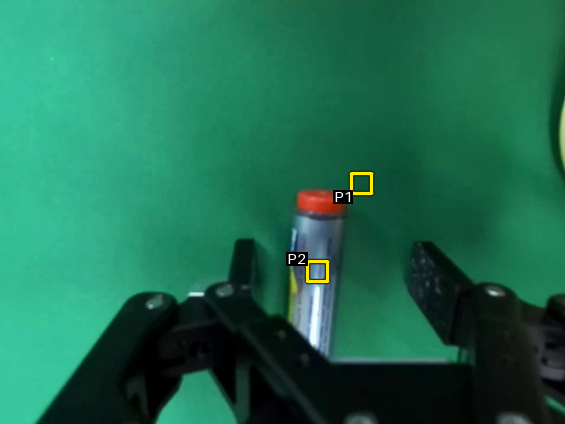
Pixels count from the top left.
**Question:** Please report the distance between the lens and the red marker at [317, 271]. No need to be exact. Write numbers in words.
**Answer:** One hundred fifty-seven millimetres

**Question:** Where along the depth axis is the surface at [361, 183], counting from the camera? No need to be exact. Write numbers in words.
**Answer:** One hundred sixty-four millimetres

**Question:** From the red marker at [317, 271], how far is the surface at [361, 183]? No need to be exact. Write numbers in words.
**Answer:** Thirty-seven millimetres

